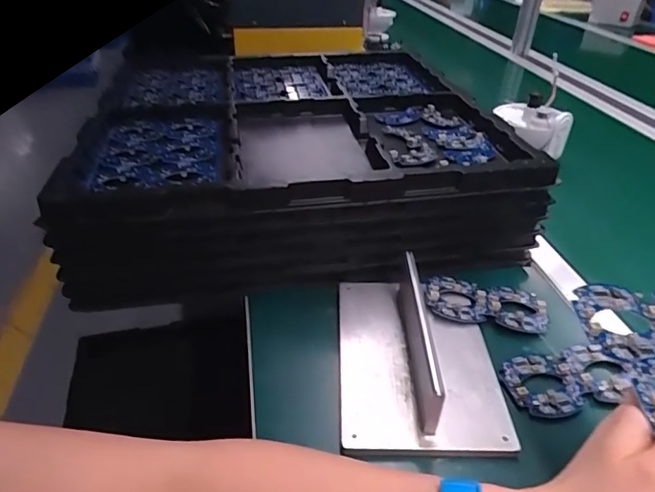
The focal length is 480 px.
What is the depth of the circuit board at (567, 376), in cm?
43.6
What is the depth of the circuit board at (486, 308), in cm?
50.7
